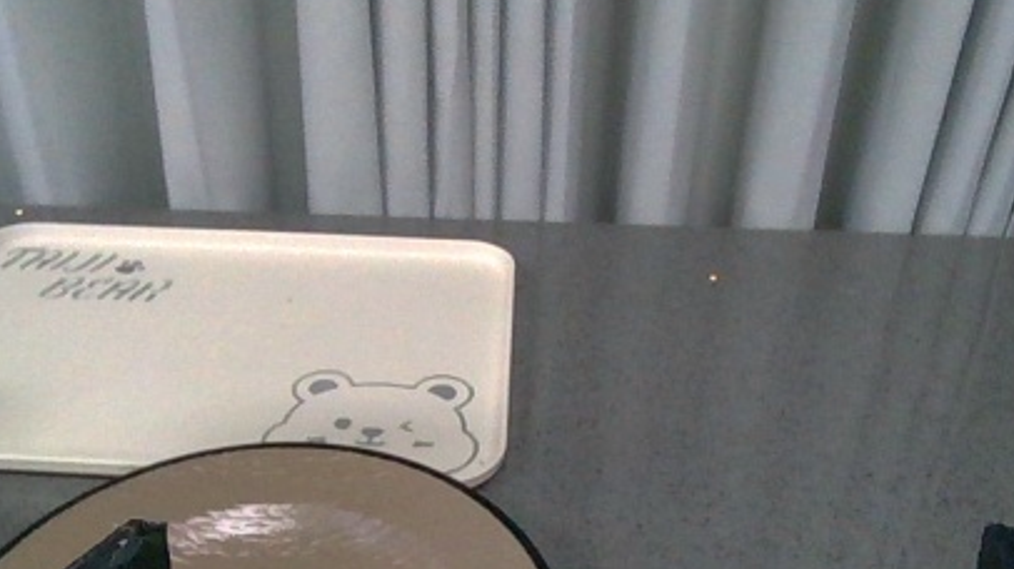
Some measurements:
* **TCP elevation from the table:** 9.3 inches
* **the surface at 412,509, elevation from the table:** 1.3 inches
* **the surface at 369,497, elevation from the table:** 1.3 inches
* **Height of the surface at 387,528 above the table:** 1.1 inches
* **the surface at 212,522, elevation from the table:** 0.9 inches
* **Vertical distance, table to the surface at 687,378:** 0.0 inches
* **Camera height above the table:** 12.0 inches
